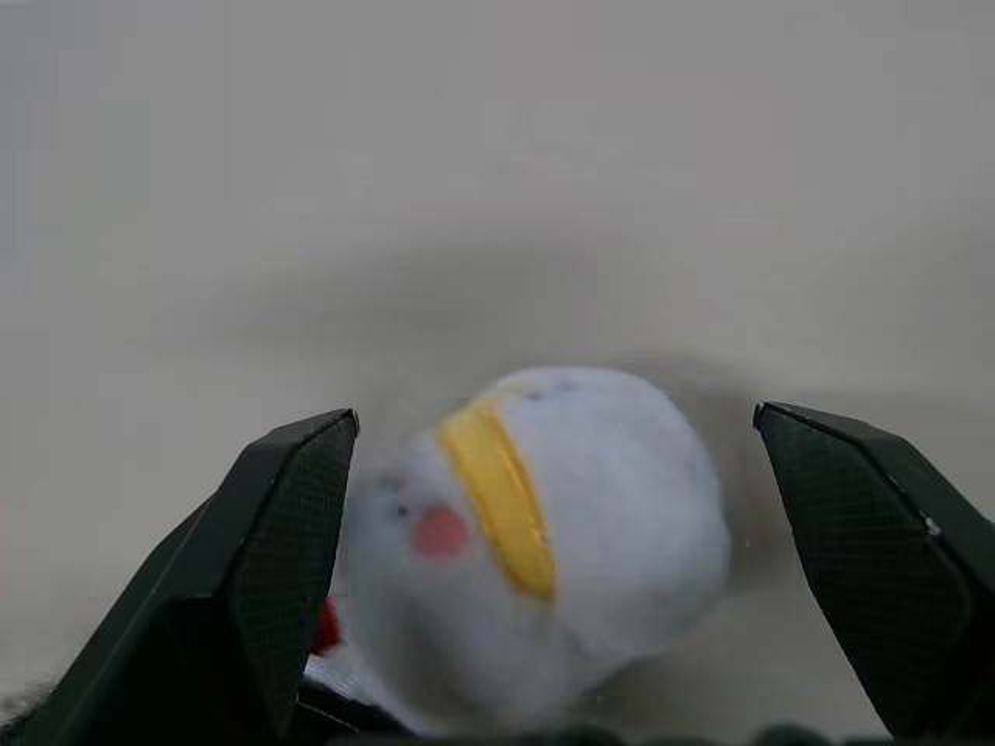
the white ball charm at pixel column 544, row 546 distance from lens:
85 mm
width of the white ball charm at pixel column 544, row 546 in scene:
46 mm
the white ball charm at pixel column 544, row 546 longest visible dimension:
65 mm
